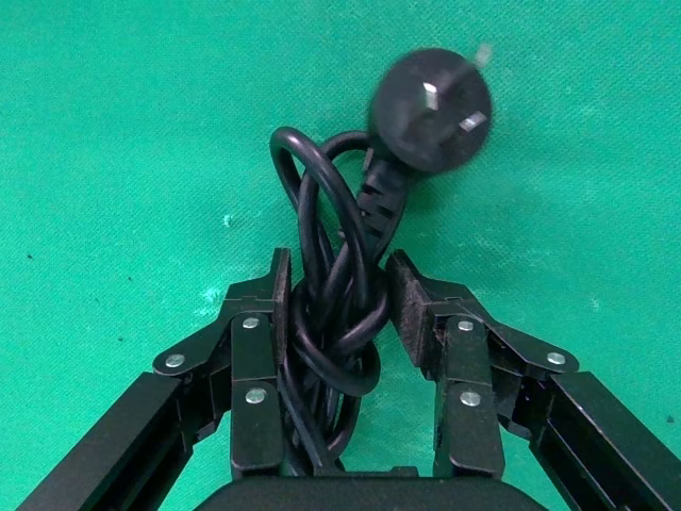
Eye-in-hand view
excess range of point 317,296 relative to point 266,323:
3 cm
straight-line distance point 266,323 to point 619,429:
8 cm
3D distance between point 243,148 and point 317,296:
7 cm
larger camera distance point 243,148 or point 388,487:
point 243,148
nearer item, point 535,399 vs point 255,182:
point 535,399
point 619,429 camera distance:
9 cm
